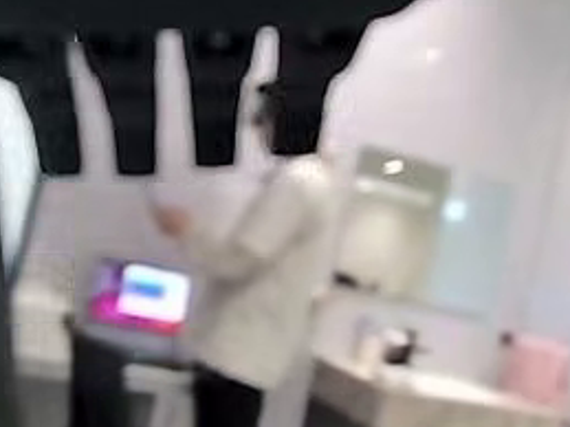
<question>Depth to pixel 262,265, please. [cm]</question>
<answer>The camera is 188.4 cm from pixel 262,265.</answer>
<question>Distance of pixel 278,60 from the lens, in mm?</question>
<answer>Pixel 278,60 sits about 104 mm away.</answer>
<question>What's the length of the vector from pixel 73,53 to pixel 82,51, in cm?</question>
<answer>That's roughly 0.3 cm.</answer>
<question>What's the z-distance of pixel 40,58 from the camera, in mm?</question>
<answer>I'd estimate 91 mm.</answer>
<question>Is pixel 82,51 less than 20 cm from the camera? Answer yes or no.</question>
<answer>Yes.</answer>
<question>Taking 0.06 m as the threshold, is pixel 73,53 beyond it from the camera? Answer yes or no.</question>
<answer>Yes.</answer>
